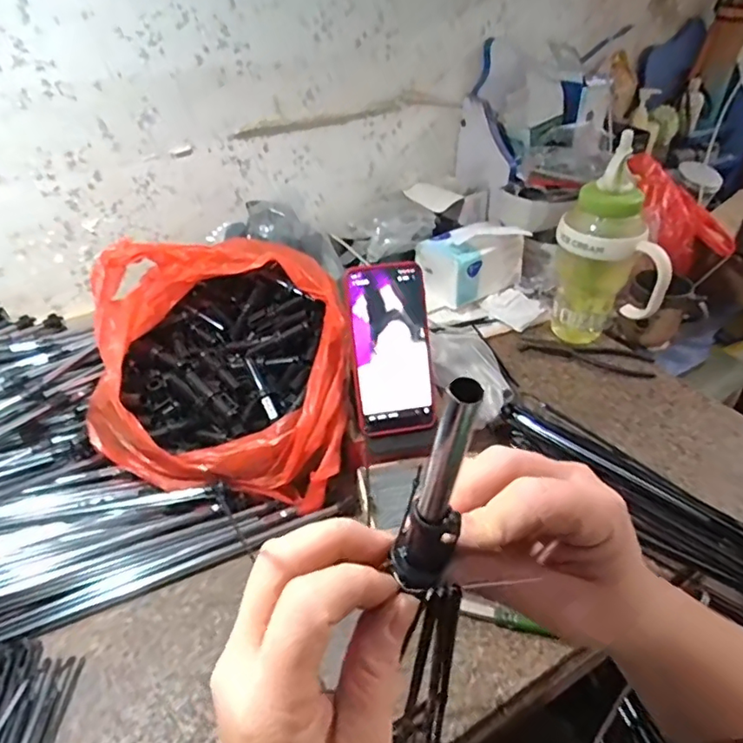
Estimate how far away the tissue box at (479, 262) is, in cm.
83.0
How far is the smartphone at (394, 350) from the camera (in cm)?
54.0
